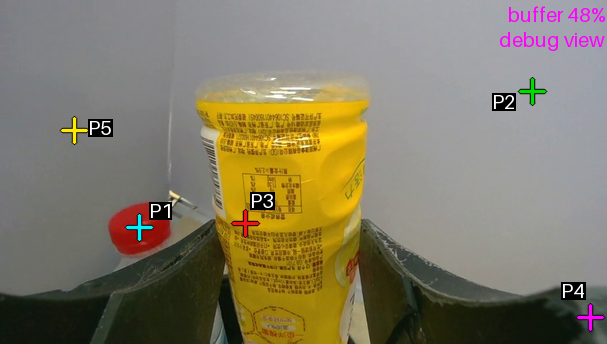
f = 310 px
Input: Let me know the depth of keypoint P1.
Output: 17.0 centimeters.
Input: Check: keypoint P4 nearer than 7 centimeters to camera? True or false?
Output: True.
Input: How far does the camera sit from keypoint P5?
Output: 29.1 centimeters.
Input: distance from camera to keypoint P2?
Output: 29.2 centimeters.
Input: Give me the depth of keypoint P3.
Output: 10.4 centimeters.
